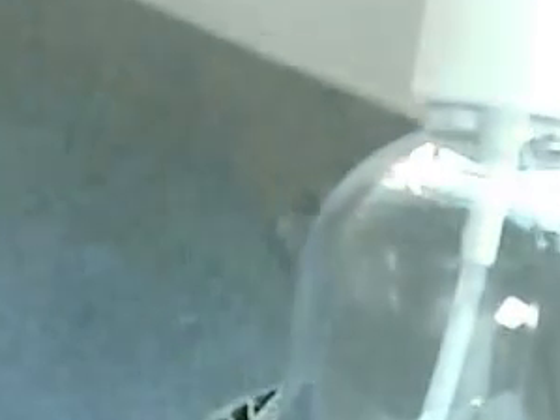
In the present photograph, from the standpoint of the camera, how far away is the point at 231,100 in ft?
1.653

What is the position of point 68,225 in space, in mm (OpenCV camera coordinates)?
(-107, 9, 455)

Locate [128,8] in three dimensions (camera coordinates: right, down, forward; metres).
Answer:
(-0.093, -0.125, 0.554)

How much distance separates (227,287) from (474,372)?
0.322m

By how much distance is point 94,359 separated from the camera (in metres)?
0.407

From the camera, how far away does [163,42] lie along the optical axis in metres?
0.535

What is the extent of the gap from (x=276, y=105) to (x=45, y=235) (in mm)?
145

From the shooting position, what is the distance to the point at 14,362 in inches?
16.08

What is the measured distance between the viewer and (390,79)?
0.476m

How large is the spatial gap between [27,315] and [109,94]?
14.7 cm

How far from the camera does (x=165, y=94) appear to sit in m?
0.508

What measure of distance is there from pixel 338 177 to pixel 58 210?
0.146 meters

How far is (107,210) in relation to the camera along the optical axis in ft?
1.506

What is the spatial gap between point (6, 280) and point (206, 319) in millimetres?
101

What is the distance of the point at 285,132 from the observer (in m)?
0.487

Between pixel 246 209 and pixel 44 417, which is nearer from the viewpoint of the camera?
pixel 44 417

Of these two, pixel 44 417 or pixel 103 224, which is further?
pixel 103 224

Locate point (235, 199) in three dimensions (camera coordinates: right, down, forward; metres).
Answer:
(-0.024, -0.005, 0.460)

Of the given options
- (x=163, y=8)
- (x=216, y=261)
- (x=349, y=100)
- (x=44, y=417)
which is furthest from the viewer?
(x=163, y=8)

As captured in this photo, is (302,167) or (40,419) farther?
(302,167)

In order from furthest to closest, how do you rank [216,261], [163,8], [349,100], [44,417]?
1. [163,8]
2. [349,100]
3. [216,261]
4. [44,417]

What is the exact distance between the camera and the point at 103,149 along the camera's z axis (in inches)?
19.09

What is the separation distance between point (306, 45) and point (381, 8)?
0.068 m
